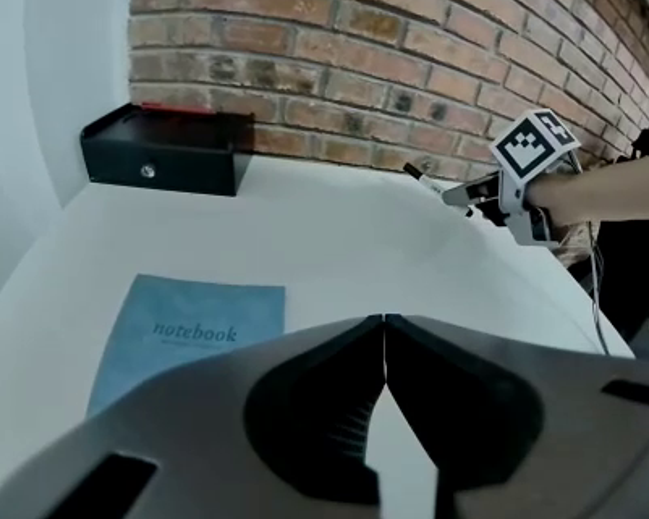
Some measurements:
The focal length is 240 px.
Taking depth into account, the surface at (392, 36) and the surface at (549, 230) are thirty-nine centimetres apart.
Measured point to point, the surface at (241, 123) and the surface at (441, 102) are thirty-six centimetres apart.
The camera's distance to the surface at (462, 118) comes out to thirty-nine centimetres.
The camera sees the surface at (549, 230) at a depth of twenty-two centimetres.
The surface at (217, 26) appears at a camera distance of twenty-seven centimetres.
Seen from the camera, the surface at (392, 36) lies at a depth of twenty-eight centimetres.
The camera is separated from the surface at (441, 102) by thirty-six centimetres.
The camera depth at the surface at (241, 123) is thirty-four centimetres.
